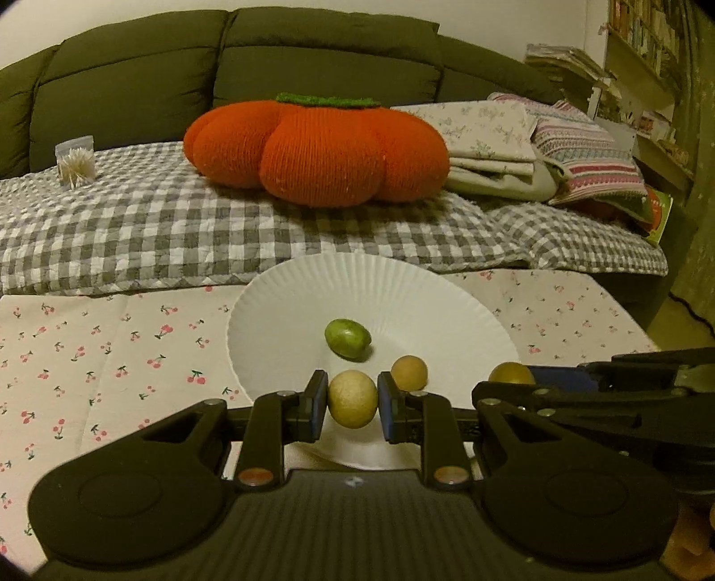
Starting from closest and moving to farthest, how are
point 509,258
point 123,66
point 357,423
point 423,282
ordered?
1. point 357,423
2. point 423,282
3. point 509,258
4. point 123,66

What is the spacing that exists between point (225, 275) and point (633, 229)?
908 millimetres

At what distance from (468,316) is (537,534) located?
247 millimetres

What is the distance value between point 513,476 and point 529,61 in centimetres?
147.1

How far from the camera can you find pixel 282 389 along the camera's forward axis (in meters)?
0.192

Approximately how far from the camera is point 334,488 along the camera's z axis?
5.8 centimetres

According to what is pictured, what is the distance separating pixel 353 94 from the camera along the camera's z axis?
0.707 metres

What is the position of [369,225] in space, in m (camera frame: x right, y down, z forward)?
(0.018, -0.084, 0.367)

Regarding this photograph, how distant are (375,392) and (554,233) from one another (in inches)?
18.31

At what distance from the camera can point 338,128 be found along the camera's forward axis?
314 millimetres

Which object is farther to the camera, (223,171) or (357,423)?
(223,171)

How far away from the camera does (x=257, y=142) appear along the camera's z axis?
0.301 meters

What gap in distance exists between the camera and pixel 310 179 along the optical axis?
30.4cm

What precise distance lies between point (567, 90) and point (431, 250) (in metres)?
1.106

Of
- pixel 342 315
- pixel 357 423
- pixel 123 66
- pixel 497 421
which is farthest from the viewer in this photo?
pixel 123 66

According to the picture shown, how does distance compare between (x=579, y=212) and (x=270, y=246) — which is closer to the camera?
(x=270, y=246)

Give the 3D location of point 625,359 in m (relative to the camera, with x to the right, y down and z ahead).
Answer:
(0.150, 0.032, 0.135)

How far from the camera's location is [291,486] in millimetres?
58

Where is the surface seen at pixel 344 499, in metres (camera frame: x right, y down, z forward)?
(-0.002, 0.037, 0.055)

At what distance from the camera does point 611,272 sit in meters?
0.479

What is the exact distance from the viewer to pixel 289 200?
322 millimetres

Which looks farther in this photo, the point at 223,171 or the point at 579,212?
the point at 579,212

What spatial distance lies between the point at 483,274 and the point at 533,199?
0.299 metres
